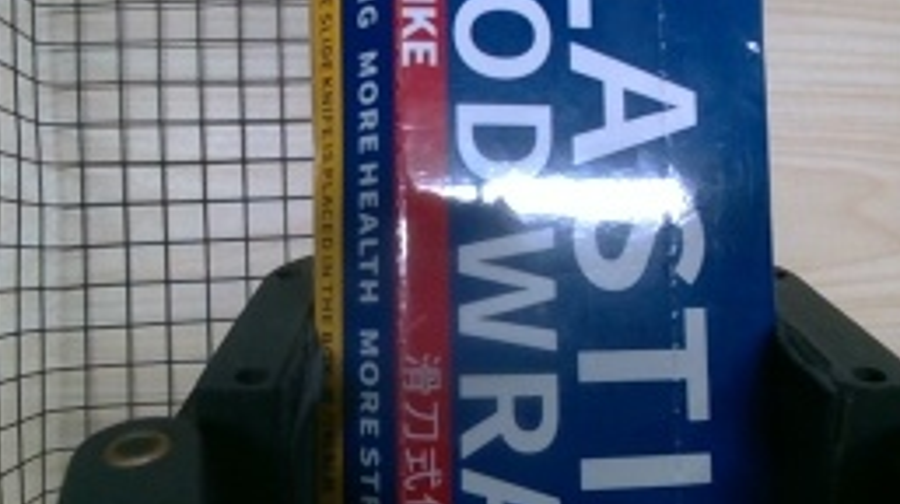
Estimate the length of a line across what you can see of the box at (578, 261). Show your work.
Physical size ≈ 5.1 cm
Opposite edges: (317, 264), (769, 259)
Size in the image = √((769 - 317)² + (264 - 259)²) = 452 px
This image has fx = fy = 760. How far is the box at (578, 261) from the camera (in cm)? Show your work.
Depth = focal length × physical size / size in the image = 760 × 5.1 / 452 = 8.6 cm
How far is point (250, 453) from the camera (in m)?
0.072
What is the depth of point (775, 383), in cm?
8.4
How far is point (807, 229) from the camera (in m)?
0.267
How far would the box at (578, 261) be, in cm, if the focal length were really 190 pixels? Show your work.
Depth = focal length × physical size / size in the image = 190 × 5.1 / 452 = 2.1 cm
